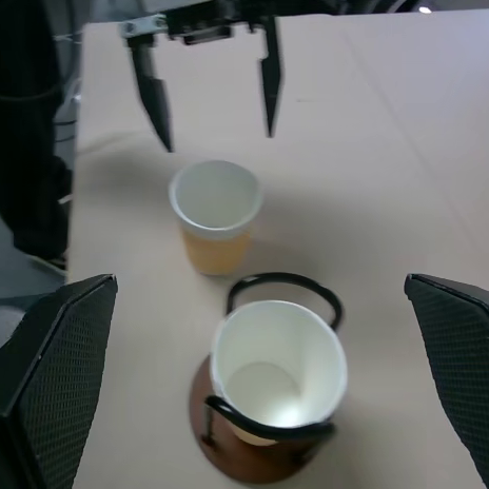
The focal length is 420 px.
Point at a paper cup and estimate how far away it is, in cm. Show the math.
Pixel: (216, 194)
Endpoints: (204, 162), (238, 264)
Apparent span = sqrt((238 - 204)^2 + (264 - 162)^2) = 108 px
Physical span: about 9.5 cm
Depth = focal length * physical span / apparent span = 420 * 9.5 / 108 = 36.9 cm
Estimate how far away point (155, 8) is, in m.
0.23
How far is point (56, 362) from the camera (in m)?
0.07
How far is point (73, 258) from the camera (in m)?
0.39
